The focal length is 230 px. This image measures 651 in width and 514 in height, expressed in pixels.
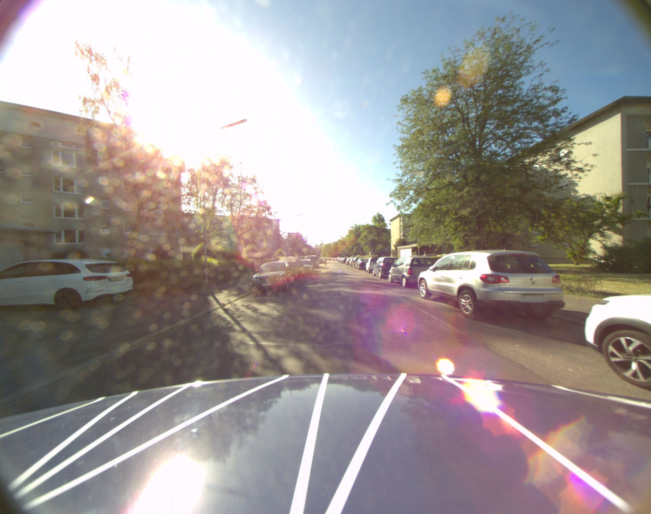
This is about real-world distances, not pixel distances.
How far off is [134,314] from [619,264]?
23.6 m

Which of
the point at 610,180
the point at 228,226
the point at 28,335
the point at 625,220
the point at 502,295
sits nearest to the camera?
the point at 502,295

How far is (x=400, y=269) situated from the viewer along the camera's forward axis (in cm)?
1191

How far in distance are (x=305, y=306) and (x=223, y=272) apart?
8.78 meters

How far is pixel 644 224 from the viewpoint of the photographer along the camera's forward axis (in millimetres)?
18225

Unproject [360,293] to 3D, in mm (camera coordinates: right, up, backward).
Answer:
(1460, -1478, -10032)

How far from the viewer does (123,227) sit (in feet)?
84.2

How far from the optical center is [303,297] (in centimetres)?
962

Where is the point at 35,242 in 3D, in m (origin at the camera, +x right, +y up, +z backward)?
(-11.57, 0.67, -9.07)

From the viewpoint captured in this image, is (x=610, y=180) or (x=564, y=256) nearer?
(x=610, y=180)

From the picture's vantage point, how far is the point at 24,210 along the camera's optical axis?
863 inches

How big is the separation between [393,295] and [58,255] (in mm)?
32629

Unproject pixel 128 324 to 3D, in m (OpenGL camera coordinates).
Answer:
(-5.31, -1.74, -6.12)

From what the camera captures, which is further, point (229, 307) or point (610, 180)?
point (610, 180)

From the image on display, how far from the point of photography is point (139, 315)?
6.97 meters

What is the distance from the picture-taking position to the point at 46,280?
22.6 ft

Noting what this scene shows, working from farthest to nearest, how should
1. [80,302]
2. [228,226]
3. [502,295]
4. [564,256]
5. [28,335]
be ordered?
[228,226] → [564,256] → [80,302] → [28,335] → [502,295]

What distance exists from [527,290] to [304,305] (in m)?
6.00

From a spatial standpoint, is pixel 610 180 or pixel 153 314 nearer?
pixel 153 314

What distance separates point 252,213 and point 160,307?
27.2 metres

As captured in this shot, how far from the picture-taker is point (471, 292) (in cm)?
529

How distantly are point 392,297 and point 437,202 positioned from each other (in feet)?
53.8

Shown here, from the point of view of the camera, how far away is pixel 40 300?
683cm
